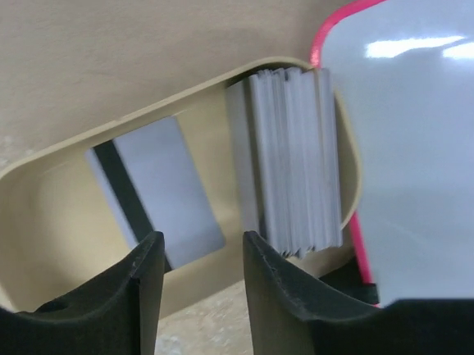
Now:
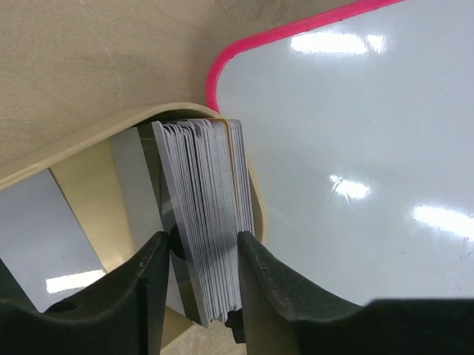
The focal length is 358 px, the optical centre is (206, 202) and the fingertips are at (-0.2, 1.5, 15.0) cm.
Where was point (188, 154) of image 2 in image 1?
[275, 96]
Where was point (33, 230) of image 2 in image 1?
[159, 165]
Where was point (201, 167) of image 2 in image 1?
[287, 108]
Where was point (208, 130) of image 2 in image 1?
[297, 76]
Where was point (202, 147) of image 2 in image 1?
[290, 91]
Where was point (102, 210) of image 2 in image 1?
[213, 156]
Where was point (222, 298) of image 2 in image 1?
[302, 232]
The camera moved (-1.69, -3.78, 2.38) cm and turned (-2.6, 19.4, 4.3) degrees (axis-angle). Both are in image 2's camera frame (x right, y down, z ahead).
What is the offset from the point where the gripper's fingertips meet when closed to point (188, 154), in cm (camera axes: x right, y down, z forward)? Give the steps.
In image 1: (275, 96)
Lens distortion: small
Corrected for the turn = (275, 96) rotated by (2.6, -19.4, -4.3) degrees = (144, 78)
Disparity in y = 78 - 154 = -76 px
Pixels from centre = 78 - 202 = -124 px
Depth = (focal length × move down - pixels from centre × move ahead) / disparity = (358 × (-3.78) - (-124) × 2.38) / (-76) = (-1353.24 - (-295.12)) / (-76) = -1058.12 / (-76) = 13.9 cm
Right of the camera = (x - centre x) × depth / focal length = (188 - 206) × 13.9 / 358 = -0.7 cm
Down from the camera = (y - centre y) × depth / focal length = (154 - 202) × 13.9 / 358 = -1.9 cm
From the fingertips = (right, down, depth) - fingertips = (-0.7, -1.9, 13.9) - (-0.2, 1.5, 15.0) = (-0.5, -3.4, -1.1) cm
Between the fingers? no
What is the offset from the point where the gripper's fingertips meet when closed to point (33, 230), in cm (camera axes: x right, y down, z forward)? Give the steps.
In image 1: (159, 165)
Lens distortion: small
Corrected for the turn = (159, 165) rotated by (2.6, -19.4, -4.3) degrees = (20, 152)
Disparity in y = 152 - 230 = -78 px
Pixels from centre = 152 - 202 = -50 px
Depth = (focal length × move down - pixels from centre × move ahead) / disparity = (358 × (-3.78) - (-50) × 2.38) / (-78) = (-1353.24 - (-119)) / (-78) = -1234.24 / (-78) = 15.8 cm
Right of the camera = (x - centre x) × depth / focal length = (33 - 206) × 15.8 / 358 = -7.6 cm
Down from the camera = (y - centre y) × depth / focal length = (230 - 202) × 15.8 / 358 = 1.2 cm
From the fingertips = (right, down, depth) - fingertips = (-7.6, 1.2, 15.8) - (-0.2, 1.5, 15.0) = (-7.4, -0.3, 0.8) cm
Between the fingers? no
